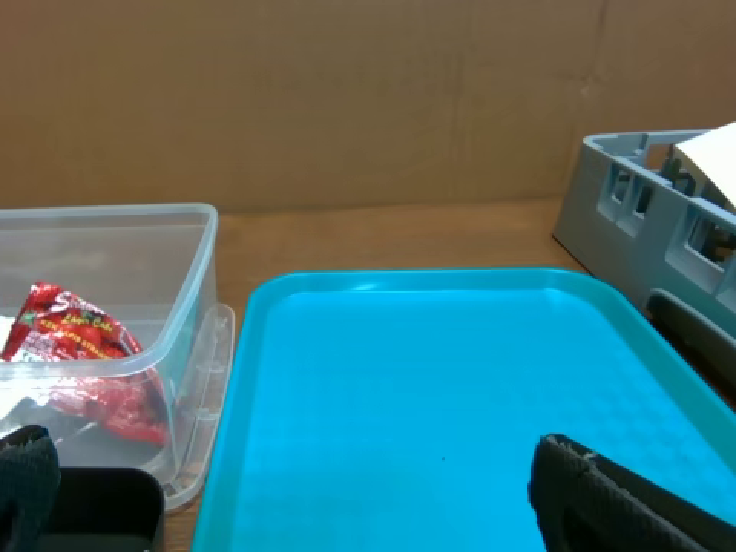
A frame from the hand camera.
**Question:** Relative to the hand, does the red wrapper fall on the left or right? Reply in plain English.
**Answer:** Left, I think.

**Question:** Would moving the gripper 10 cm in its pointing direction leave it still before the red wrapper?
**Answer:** yep

